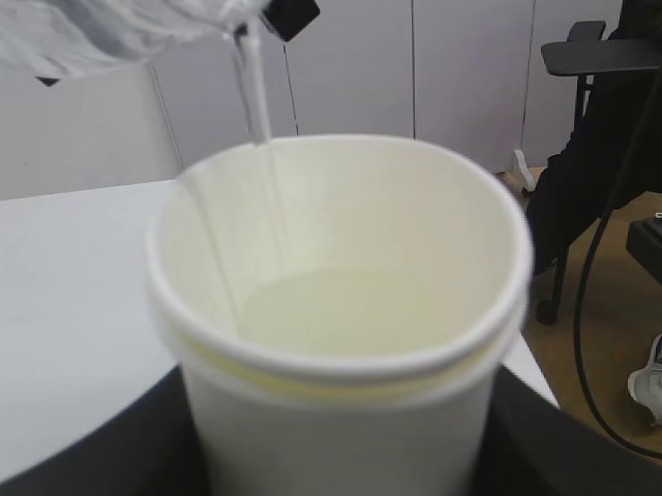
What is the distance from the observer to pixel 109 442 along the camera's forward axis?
74 mm

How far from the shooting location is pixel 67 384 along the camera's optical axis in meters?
0.319

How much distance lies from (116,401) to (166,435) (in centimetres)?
26.0

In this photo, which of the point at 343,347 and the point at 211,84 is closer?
the point at 343,347

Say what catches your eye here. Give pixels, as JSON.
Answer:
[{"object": "shallow pool", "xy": [352, 311]}]

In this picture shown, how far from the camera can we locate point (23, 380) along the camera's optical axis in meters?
0.327

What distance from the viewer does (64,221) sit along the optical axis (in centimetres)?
50.8

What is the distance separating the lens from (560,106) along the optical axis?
185.3 centimetres

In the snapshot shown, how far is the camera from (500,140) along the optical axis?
1.886 m

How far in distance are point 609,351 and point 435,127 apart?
908 millimetres

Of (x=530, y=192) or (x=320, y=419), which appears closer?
(x=320, y=419)

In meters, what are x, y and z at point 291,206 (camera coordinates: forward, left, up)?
(0.114, 0.009, 0.006)

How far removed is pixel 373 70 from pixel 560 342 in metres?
0.981

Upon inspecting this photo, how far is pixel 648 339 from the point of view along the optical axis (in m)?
1.290

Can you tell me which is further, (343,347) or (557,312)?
(557,312)

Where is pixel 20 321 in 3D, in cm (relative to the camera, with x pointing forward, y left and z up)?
(37.9, 22.9, -6.7)

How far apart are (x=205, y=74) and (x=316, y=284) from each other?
1525 mm

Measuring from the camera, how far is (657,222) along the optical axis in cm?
40.0
